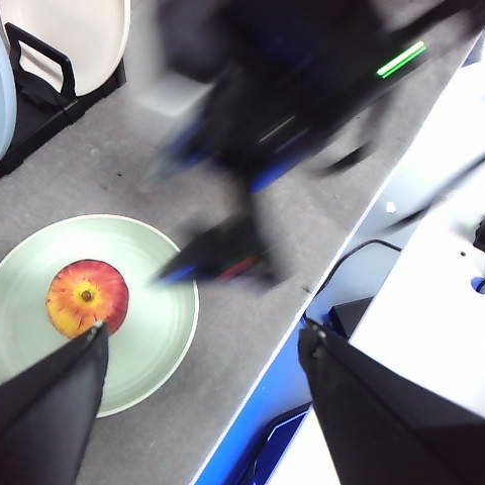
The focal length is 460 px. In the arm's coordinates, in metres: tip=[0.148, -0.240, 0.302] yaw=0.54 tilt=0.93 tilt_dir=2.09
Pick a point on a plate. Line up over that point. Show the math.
Plate: pixel (17, 335)
Going straight down, the gripper lands at: (200, 469)
Offset right in the image: about -0.170 m
Offset up in the image: about 0.111 m
Image right, in the arm's axes = (cos(yaw), sin(yaw)) = (cos(0.54), sin(0.54)) = (0.858, 0.514)
Image up, in the arm's axes = (-sin(yaw), cos(yaw)) = (-0.514, 0.858)
Move = offset right * image right + offset up * image up = -0.170 * (0.858, 0.514) + 0.111 * (-0.514, 0.858) = (-0.203, 0.008) m
Target = tip + move = (0.148, -0.240) + (-0.203, 0.008) = (-0.055, -0.232) m
Length of the move = sqrt((-0.203)^2 + 0.008^2) = 0.203 m
Lined up to begin with (within 0.02 m)? 0.203 >= 0.02, so no
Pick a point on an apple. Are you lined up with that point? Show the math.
Apple: pixel (89, 290)
Going straight down, the gripper lands at: (200, 469)
Offset right in the image: about -0.096 m
Offset up in the image: about 0.131 m
Image right, in the arm's axes = (cos(yaw), sin(yaw)) = (cos(0.54), sin(0.54)) = (0.858, 0.514)
Image up, in the arm's axes = (-sin(yaw), cos(yaw)) = (-0.514, 0.858)
Move = offset right * image right + offset up * image up = -0.096 * (0.858, 0.514) + 0.131 * (-0.514, 0.858) = (-0.150, 0.063) m
Target = tip + move = (0.148, -0.240) + (-0.150, 0.063) = (-0.002, -0.177) m
Length of the move = sqrt((-0.150)^2 + 0.063^2) = 0.163 m
Lined up (within 0.02 m)? 0.163 >= 0.02, so no
